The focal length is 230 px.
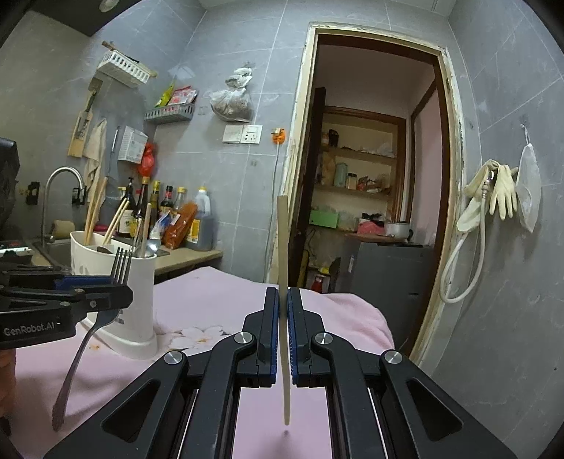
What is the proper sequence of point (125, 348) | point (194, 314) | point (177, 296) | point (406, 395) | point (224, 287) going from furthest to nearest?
point (224, 287) > point (177, 296) > point (194, 314) > point (125, 348) > point (406, 395)

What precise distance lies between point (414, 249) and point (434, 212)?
1.151 feet

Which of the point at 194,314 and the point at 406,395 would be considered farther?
the point at 194,314

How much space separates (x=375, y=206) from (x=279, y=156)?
150.6 cm

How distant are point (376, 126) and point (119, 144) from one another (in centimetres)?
220.3

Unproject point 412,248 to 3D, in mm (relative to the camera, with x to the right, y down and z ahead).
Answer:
(733, 103, 1108)

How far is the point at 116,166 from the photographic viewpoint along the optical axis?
810mm

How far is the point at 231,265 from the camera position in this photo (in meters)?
0.921

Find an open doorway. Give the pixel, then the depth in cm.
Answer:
(376, 174), 205.6 cm

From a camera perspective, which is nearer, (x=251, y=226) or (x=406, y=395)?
(x=406, y=395)

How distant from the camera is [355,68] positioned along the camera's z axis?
1.545 meters

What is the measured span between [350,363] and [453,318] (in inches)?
39.73

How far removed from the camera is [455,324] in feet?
2.279

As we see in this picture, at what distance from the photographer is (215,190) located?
927 millimetres

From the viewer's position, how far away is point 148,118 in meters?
0.892

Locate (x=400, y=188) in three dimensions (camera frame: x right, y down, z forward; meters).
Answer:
(1.101, -0.385, 1.871)

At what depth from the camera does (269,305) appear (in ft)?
0.334

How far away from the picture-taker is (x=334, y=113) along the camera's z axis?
6.566 feet
